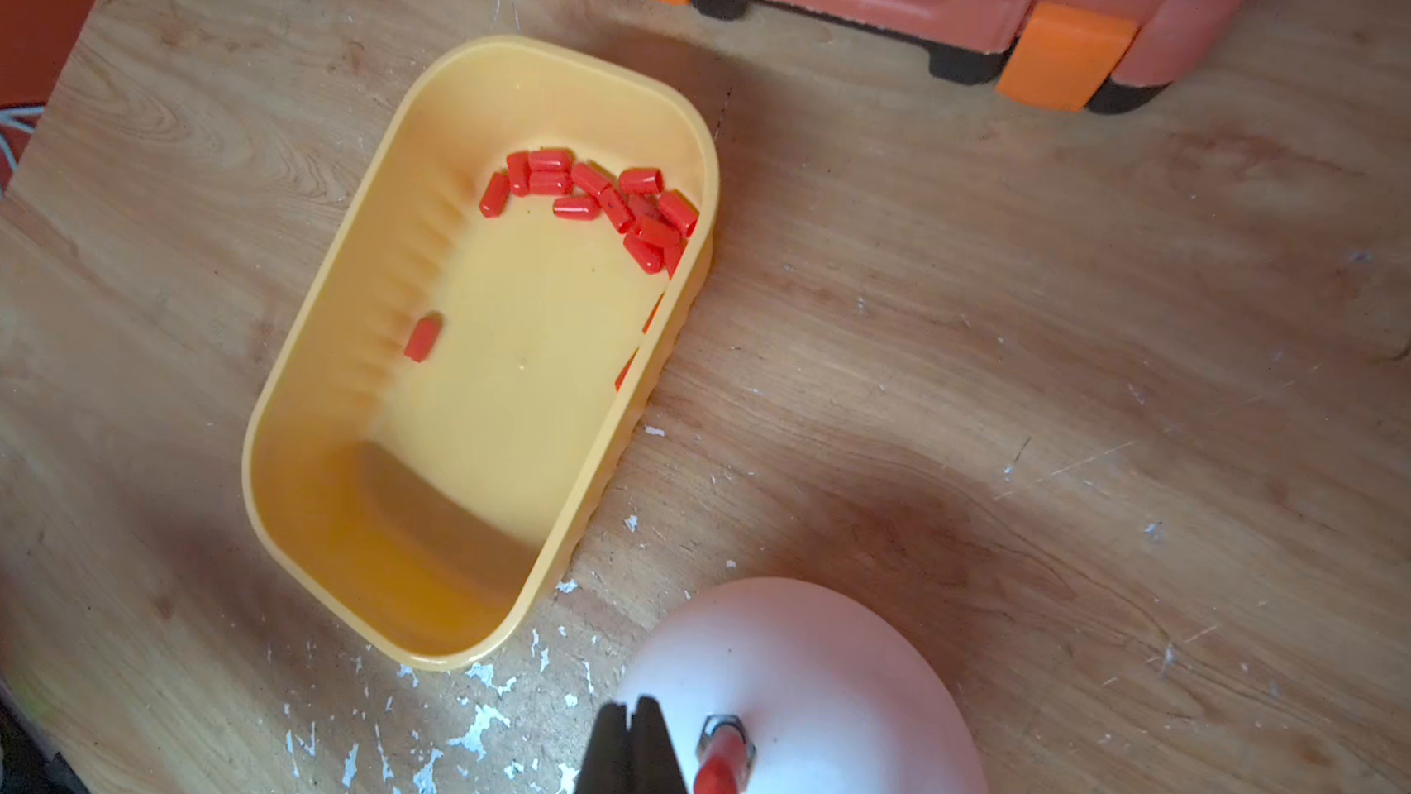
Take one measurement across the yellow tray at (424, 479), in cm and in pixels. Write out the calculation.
Actual size ≈ 24.7 cm
Edge pixels: (347, 621), (612, 64)
Apparent size = √((612 - 347)² + (621 - 64)²) = 617 px
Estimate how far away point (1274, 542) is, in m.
0.205
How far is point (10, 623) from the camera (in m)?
0.393
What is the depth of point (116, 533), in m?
0.375
